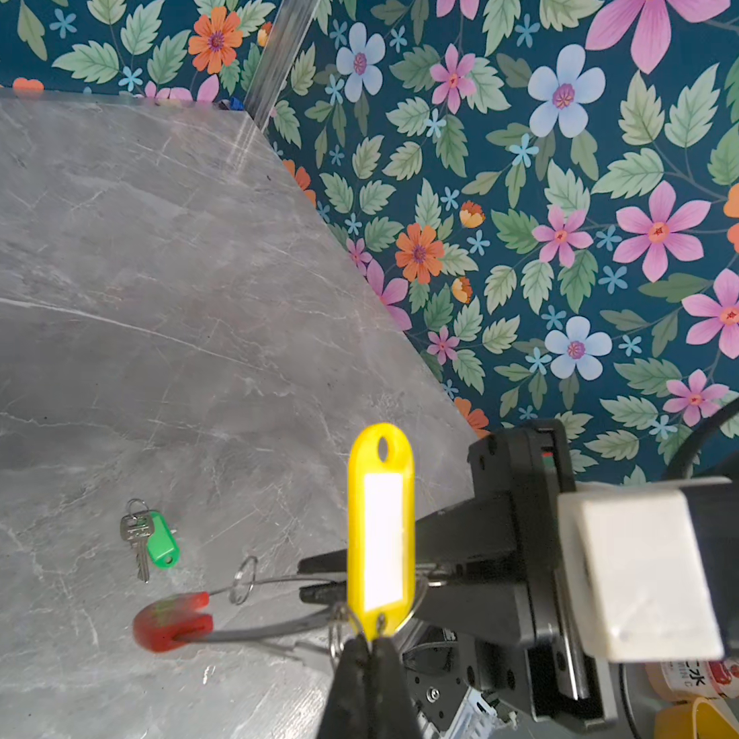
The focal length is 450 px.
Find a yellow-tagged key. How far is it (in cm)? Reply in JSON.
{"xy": [379, 555], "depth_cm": 10.6}
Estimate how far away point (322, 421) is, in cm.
54.6
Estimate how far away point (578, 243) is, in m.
0.589
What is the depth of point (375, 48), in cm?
64.2
